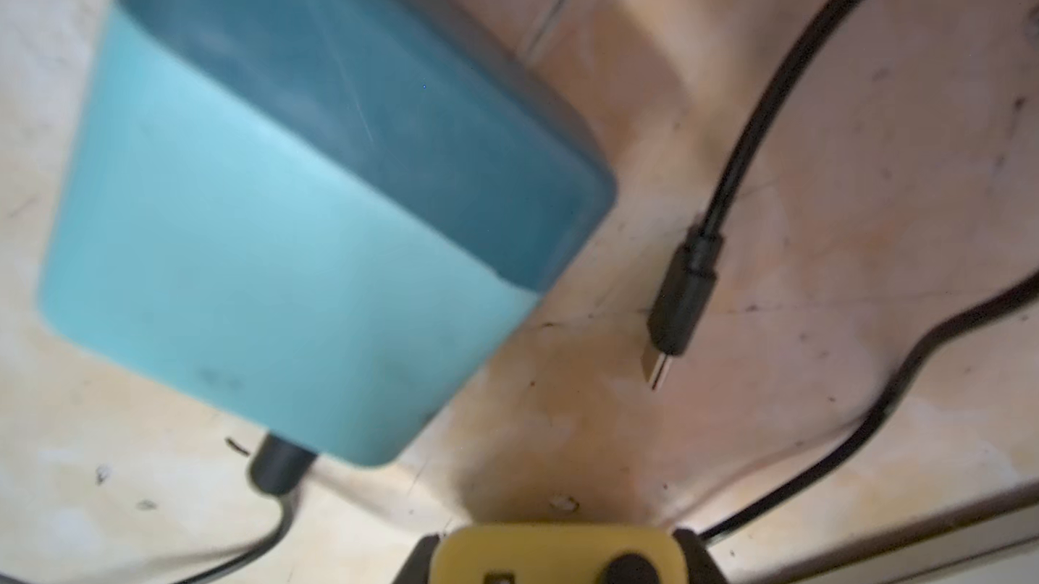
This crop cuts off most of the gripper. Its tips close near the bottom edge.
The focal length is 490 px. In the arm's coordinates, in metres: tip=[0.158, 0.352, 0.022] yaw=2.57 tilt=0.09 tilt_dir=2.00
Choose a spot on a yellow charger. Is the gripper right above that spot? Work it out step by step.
Yellow charger: at (559, 564)
Going straight down, the gripper lands at: (549, 513)
Error right in the picture ≈ -0.001 m
Error up in the picture ≈ 0.017 m (as if seen from straight overhead; perspective puts the point's pixel below the landing spot)
Picture right, in the arm's axes = (cos(yaw), sin(yaw)) = (cos(2.57), sin(2.57)) = (-0.841, 0.541)
Picture up, in the arm's axes = (-sin(yaw), cos(yaw)) = (-0.541, -0.841)
Move = error right × picture right + error up × picture up = -0.001 × (-0.841, 0.541) + 0.017 × (-0.541, -0.841) = (-0.008, -0.015) m
Target = tip + move = (0.158, 0.352) + (-0.008, -0.015) = (0.150, 0.337) m
Distance to move = √((-0.008)² + (-0.015)²) = 0.017 m
Lined up (within 0.02 m)? 0.017 < 0.02, so yes
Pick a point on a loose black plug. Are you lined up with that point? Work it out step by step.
Loose black plug: at (680, 293)
Going straight down, the gripper lands at: (549, 513)
Error right in the picture ≈ 0.018 m
Error up in the picture ≈ 0.055 m
Picture right, in the arm's axes = (cos(yaw), sin(yaw)) = (cos(2.57), sin(2.57)) = (-0.841, 0.541)
Picture up, in the arm's axes = (-sin(yaw), cos(yaw)) = (-0.541, -0.841)
Move = error right × picture right + error up × picture up = 0.018 × (-0.841, 0.541) + 0.055 × (-0.541, -0.841) = (-0.045, -0.037) m
Target = tip + move = (0.158, 0.352) + (-0.045, -0.037) = (0.113, 0.315) m
Distance to move = √((-0.045)² + (-0.037)²) = 0.058 m
Lined up (within 0.02 m)? 0.058 ≥ 0.02, so no
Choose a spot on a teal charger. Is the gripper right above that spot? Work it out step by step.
Teal charger: at (318, 195)
Going straight down, the gripper lands at: (549, 513)
Error right in the picture ≈ -0.022 m
Error up in the picture ≈ 0.077 m
Picture right, in the arm's axes = (cos(yaw), sin(yaw)) = (cos(2.57), sin(2.57)) = (-0.841, 0.541)
Picture up, in the arm's axes = (-sin(yaw), cos(yaw)) = (-0.541, -0.841)
Move = error right × picture right + error up × picture up = -0.022 × (-0.841, 0.541) + 0.077 × (-0.541, -0.841) = (-0.023, -0.077) m
Target = tip + move = (0.158, 0.352) + (-0.023, -0.077) = (0.135, 0.275) m
Distance to move = √((-0.023)² + (-0.077)²) = 0.080 m
Lined up (within 0.02 m)? 0.080 ≥ 0.02, so no
